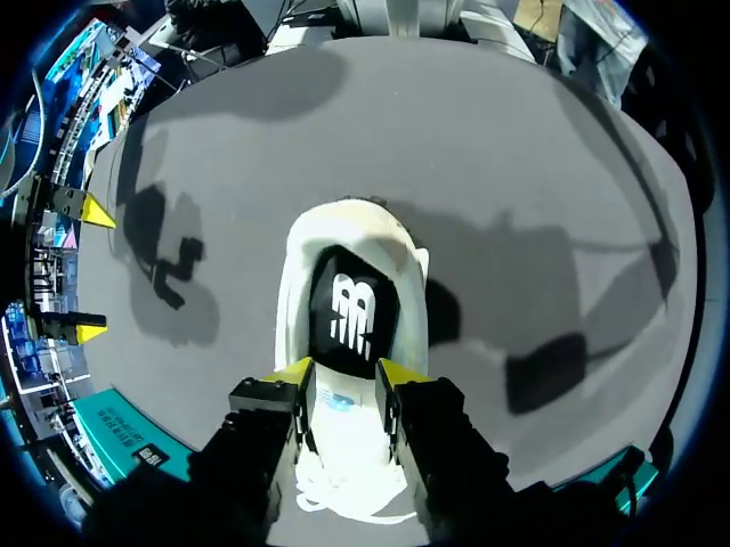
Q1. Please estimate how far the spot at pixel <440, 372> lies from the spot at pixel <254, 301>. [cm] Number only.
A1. 18.4

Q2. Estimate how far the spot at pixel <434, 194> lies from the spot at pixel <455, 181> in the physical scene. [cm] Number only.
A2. 2.4

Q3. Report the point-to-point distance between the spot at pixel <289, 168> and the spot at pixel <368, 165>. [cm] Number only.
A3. 7.8

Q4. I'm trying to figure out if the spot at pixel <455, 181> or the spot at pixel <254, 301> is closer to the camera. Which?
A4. spot at pixel <455, 181>

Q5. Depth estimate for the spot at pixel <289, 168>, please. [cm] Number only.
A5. 21.3

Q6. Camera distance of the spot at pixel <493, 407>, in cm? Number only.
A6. 18.1

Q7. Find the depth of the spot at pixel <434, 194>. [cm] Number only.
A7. 19.2

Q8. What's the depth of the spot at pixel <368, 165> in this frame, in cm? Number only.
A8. 20.1

